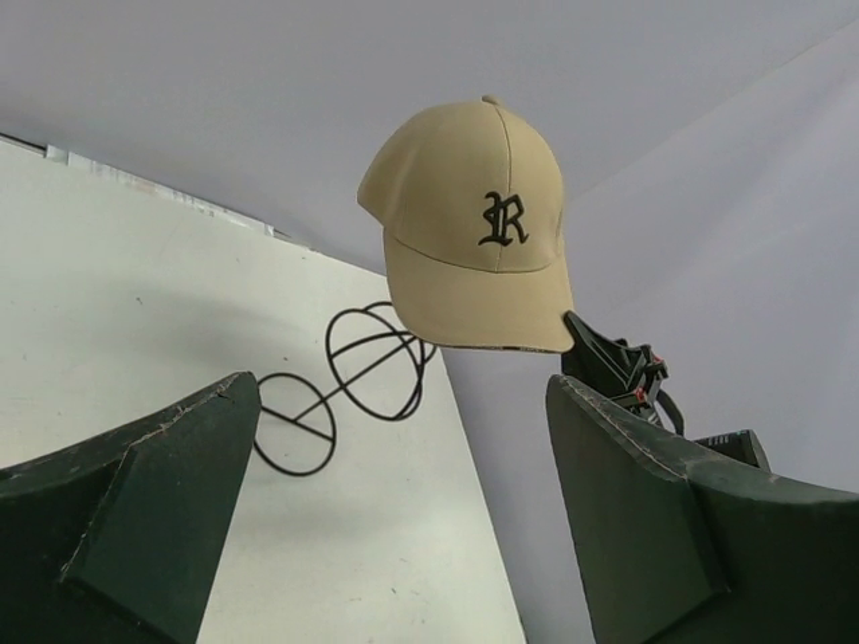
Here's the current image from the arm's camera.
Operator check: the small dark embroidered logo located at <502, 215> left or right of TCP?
The small dark embroidered logo located at <502, 215> is positioned to the gripper's right.

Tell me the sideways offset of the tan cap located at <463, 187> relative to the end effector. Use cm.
In the left-right direction, the tan cap located at <463, 187> is displaced from the claw by 4.0 cm right.

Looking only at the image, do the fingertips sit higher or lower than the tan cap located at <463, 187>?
In the image, the fingertips appear lower than the tan cap located at <463, 187>.

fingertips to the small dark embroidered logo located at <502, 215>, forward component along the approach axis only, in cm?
Moving straight along its axis, the tool tip reaches the level of the small dark embroidered logo located at <502, 215> after 26.5 cm.

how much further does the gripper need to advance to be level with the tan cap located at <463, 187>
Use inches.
The fingertips would come level with the tan cap located at <463, 187> after a forward move of 11.1 in.

